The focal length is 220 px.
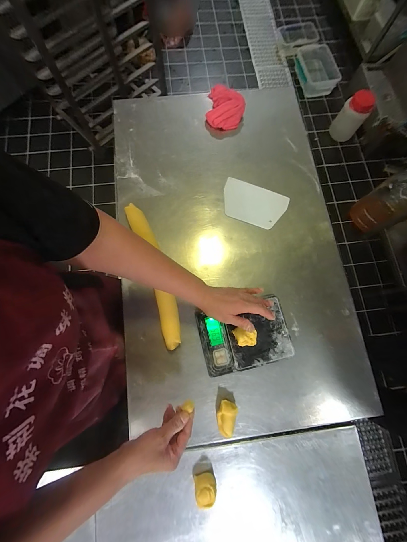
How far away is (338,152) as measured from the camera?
1.541 metres

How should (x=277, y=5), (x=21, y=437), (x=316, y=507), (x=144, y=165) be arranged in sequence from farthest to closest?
(x=277, y=5), (x=144, y=165), (x=316, y=507), (x=21, y=437)

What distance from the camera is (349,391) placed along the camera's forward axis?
1.728ft

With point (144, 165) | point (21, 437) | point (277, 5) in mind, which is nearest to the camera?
point (21, 437)

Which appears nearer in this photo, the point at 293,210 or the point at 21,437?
the point at 21,437

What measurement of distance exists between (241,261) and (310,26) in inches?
86.27

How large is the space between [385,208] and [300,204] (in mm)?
1000

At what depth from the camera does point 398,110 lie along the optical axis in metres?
1.364

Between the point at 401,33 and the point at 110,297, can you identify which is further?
the point at 401,33

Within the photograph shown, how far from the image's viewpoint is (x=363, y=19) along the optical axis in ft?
5.036

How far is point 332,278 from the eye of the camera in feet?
1.904

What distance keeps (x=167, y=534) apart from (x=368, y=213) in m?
1.635

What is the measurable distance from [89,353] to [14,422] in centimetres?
15.2

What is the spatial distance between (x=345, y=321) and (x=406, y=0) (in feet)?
6.507

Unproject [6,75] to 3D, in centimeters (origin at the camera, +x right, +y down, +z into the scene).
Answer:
(-110.4, -110.0, 124.7)

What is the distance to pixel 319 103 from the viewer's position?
5.438ft

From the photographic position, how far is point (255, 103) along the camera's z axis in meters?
0.705

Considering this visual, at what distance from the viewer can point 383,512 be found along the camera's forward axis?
3.539ft

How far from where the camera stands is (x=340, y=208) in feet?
4.747

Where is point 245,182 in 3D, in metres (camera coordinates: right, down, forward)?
(0.122, -0.259, 0.647)

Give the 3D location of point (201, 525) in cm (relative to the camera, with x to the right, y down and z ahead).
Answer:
(-0.5, 52.5, 45.8)

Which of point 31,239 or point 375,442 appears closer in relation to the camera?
point 31,239

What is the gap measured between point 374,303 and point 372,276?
0.537 feet
